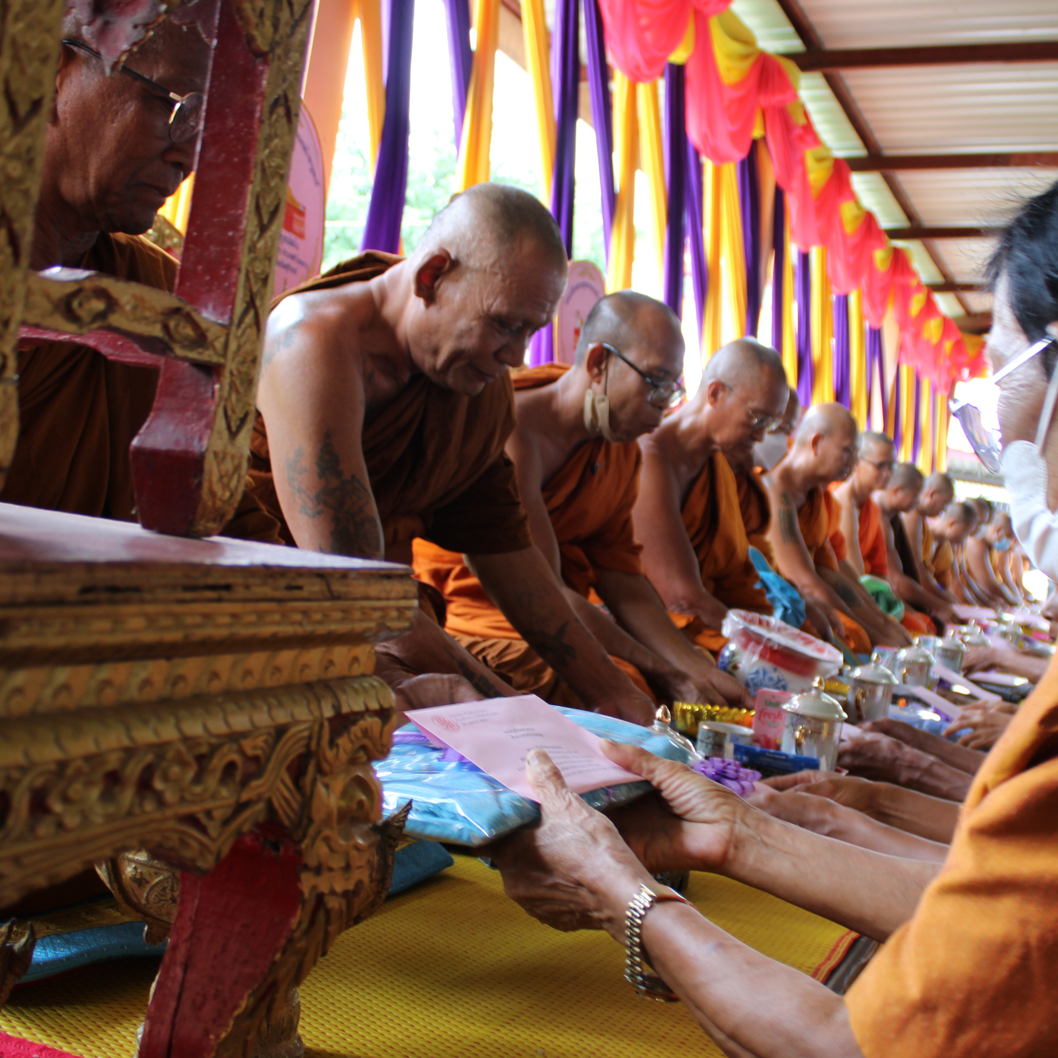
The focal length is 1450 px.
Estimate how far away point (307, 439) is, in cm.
174.9
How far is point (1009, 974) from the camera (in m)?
0.800
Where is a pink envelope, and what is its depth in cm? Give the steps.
Location: (514, 740)
Edges: (407, 712), (639, 776)
Size in the image = √((639 - 407)² + (776 - 712)²) = 241 px
True size ≈ 20.2 cm
Distance from the camera = focal length · true size / size in the image = 1450 · 20.2 / 241 = 121.5 cm
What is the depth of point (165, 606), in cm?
62.6
